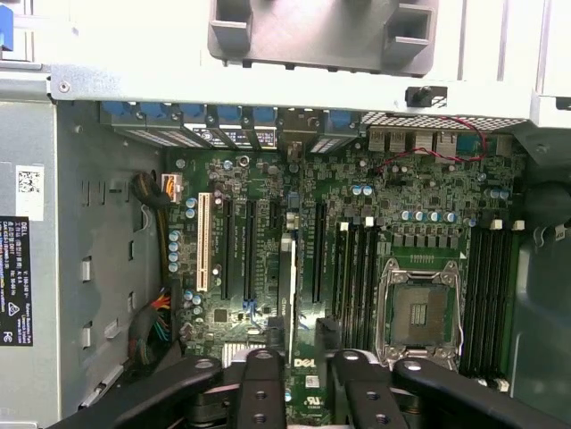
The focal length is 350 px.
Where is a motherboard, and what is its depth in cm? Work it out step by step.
Position in the image: (353, 236)
Endpoints: (181, 292), (509, 261)
Size in the image = sqrt((509 - 181)**2 + (292 - 261)**2) = 329 px
Actual size ~ 30.0 cm
Distance = focal length * actual size / size in the image = 350 * 30.0 / 329 = 31.9 cm
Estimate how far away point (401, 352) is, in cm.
32.4
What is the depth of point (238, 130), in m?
0.21
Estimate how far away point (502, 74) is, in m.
0.33
